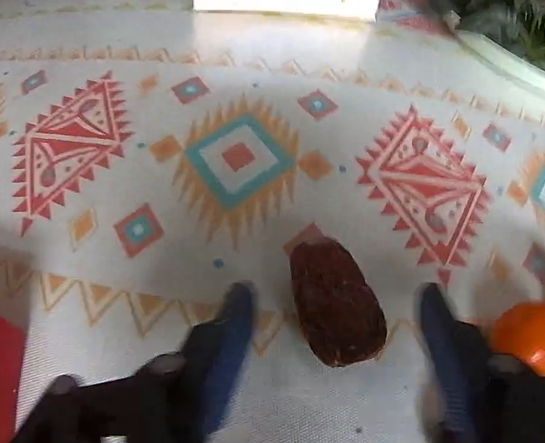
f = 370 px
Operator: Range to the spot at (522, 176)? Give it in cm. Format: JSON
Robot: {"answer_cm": 17.8}
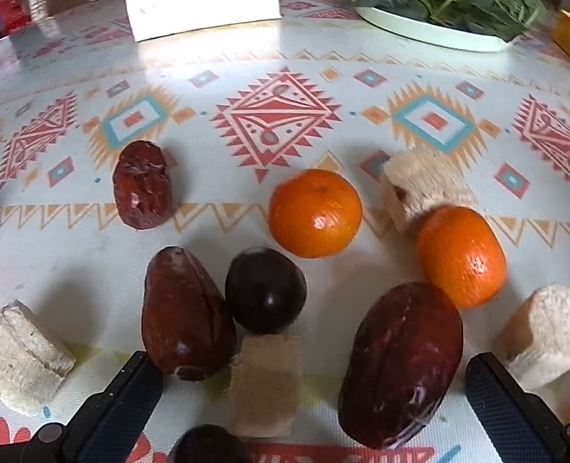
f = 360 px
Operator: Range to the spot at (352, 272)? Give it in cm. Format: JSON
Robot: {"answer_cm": 13.2}
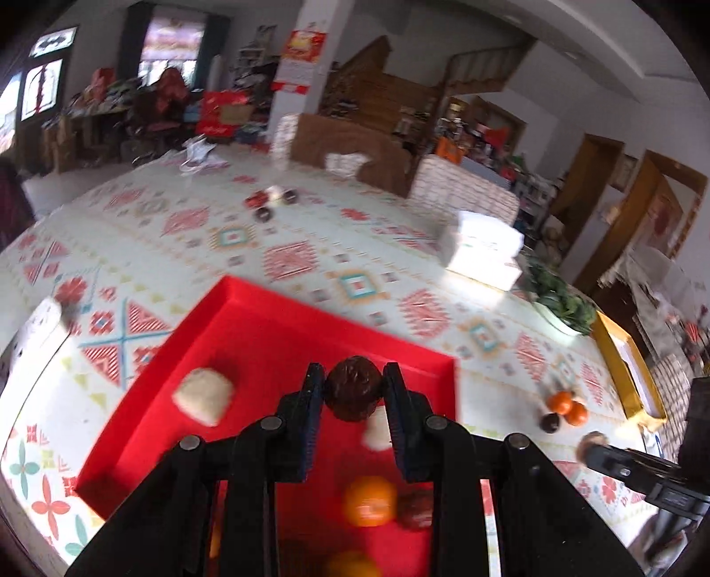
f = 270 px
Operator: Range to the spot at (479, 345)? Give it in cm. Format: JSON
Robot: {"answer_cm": 32.4}
